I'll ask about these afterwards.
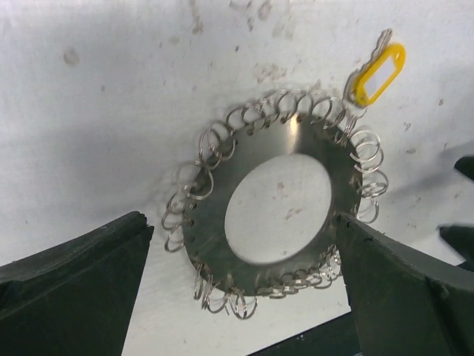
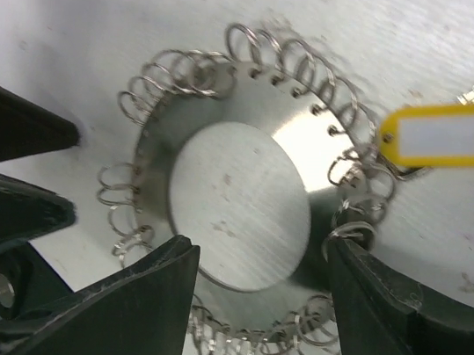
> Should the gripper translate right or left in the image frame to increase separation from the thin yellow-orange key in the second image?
Left.
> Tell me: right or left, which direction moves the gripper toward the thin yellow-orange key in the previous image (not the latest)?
Right.
